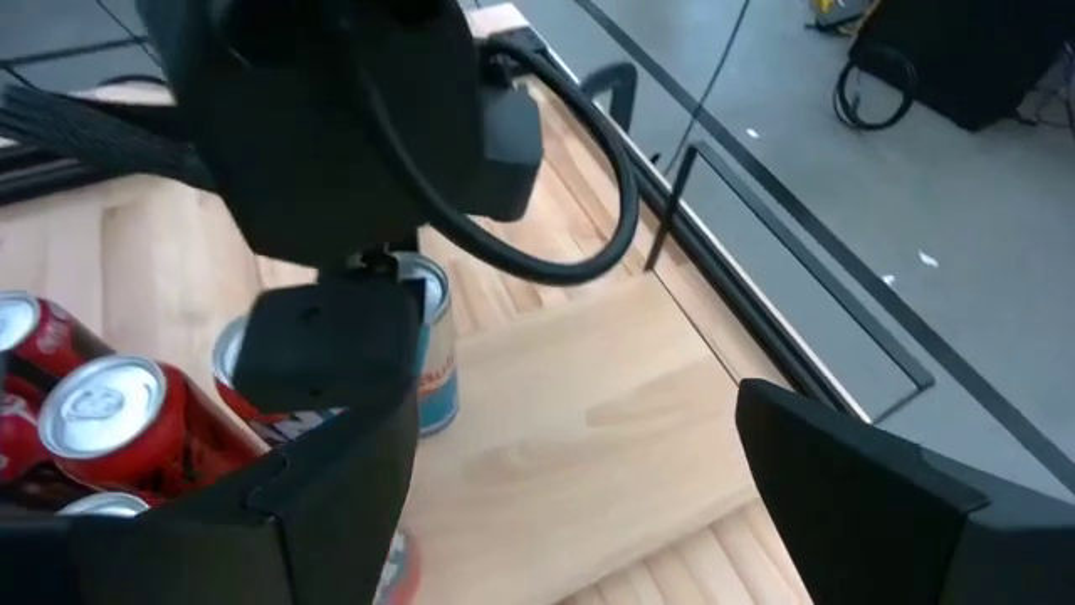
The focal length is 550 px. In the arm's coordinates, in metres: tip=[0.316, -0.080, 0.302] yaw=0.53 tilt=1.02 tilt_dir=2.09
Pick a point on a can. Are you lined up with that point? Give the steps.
Can: pixel (131, 434)
Spot straight below the gripper: below the picture
Gap right in the picture ≈ -0.196 m
Gap up in the picture ≈ 0.055 m
Picture right, in the arm's axes = (cos(yaw), sin(yaw)) = (cos(0.53), sin(0.53)) = (0.863, 0.506)
Picture up, in the arm's axes = (-sin(yaw), cos(yaw)) = (-0.506, 0.863)
Move = gap right * picture right + gap up * picture up = -0.196 * (0.863, 0.506) + 0.055 * (-0.506, 0.863) = (-0.197, -0.052) m
Goal = tip + move = (0.316, -0.080) + (-0.197, -0.052) = (0.119, -0.132) m
Length of the move = sqrt((-0.197)^2 + (-0.052)^2) = 0.204 m
Lined up (within 0.02 m)? 0.204 >= 0.02, so no
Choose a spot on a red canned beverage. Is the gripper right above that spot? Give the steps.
Red canned beverage: pixel (51, 343)
Spot straight below the gripper: below the picture
Gap right in the picture ≈ -0.316 m
Gap up in the picture ≈ 0.140 m
Picture right, in the arm's axes = (cos(yaw), sin(yaw)) = (cos(0.53), sin(0.53)) = (0.863, 0.506)
Picture up, in the arm's axes = (-sin(yaw), cos(yaw)) = (-0.506, 0.863)
Move = gap right * picture right + gap up * picture up = -0.316 * (0.863, 0.506) + 0.140 * (-0.506, 0.863) = (-0.344, -0.039) m
Goal = tip + move = (0.316, -0.080) + (-0.344, -0.039) = (-0.028, -0.119) m
Length of the move = sqrt((-0.344)^2 + (-0.039)^2) = 0.346 m
Lined up (within 0.02 m)? 0.346 >= 0.02, so no
